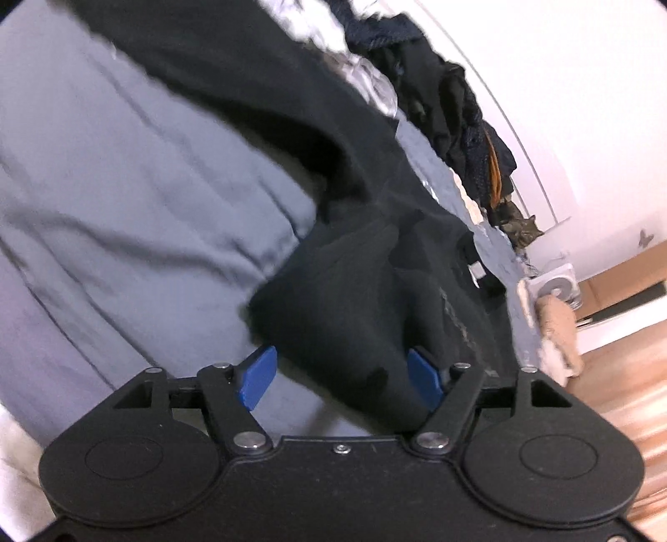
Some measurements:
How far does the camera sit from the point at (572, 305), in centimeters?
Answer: About 163.8 centimeters.
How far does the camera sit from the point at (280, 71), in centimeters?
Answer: About 23.4 centimeters.
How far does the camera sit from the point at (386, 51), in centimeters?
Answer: About 60.0 centimeters.
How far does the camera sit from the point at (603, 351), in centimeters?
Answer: About 134.3 centimeters.
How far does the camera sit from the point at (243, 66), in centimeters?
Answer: About 21.5 centimeters.
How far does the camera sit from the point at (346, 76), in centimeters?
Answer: About 43.2 centimeters.
